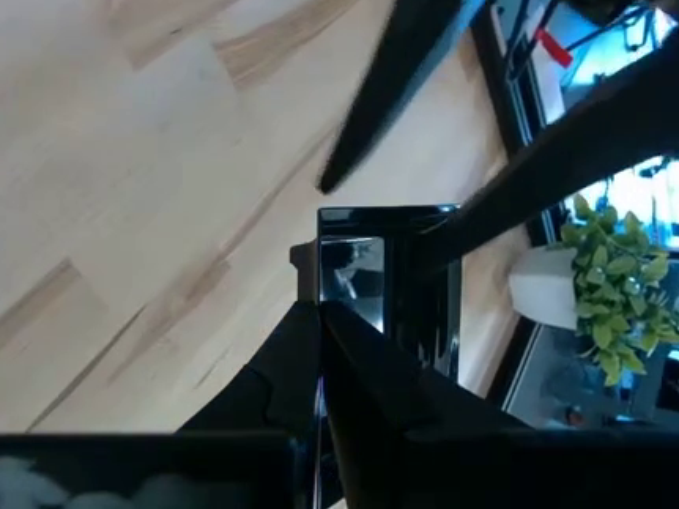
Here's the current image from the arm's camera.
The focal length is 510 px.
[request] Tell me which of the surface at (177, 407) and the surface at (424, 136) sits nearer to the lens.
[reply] surface at (177, 407)
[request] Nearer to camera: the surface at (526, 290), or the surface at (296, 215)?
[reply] surface at (296, 215)
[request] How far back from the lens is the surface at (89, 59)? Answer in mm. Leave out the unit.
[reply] 210
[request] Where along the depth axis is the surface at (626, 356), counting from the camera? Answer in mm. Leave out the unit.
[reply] 547
